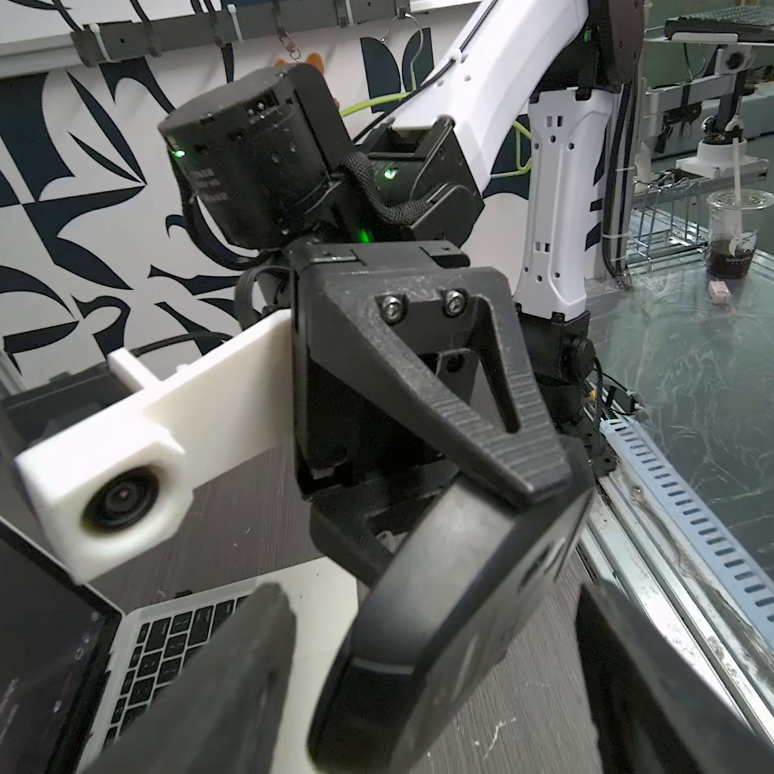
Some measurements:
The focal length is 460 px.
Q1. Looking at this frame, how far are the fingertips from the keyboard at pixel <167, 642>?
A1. 41.8 cm, roughly.

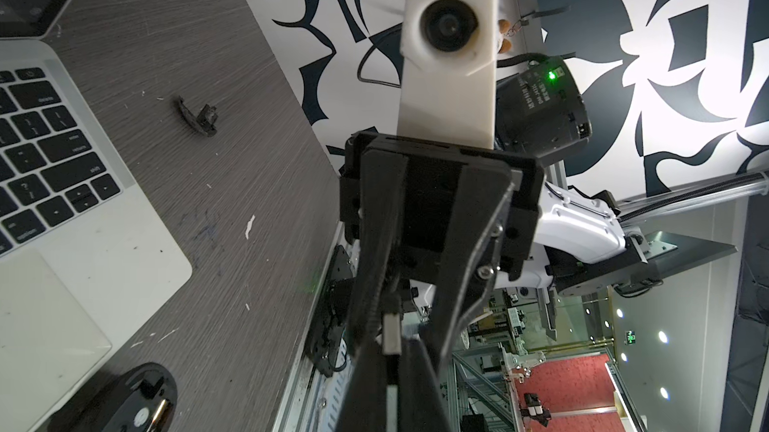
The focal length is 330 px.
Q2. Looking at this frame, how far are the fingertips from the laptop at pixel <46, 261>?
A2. 26.4 cm, roughly.

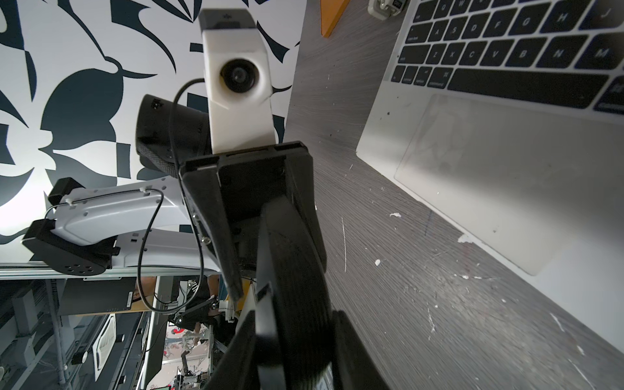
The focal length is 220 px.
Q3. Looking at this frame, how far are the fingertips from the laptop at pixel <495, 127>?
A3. 18.9 cm, roughly.

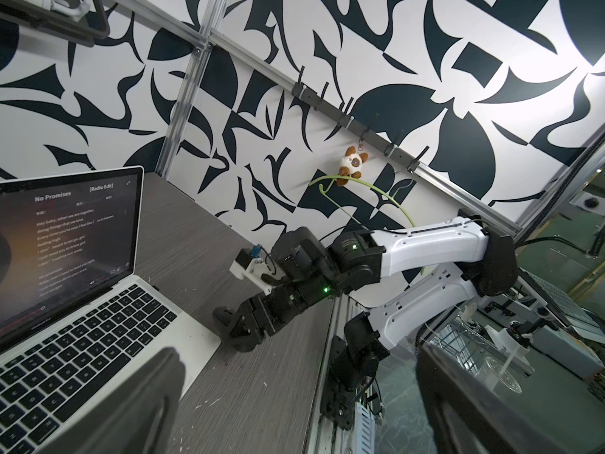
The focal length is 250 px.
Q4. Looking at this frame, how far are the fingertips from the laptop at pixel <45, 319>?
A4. 44.9 cm, roughly.

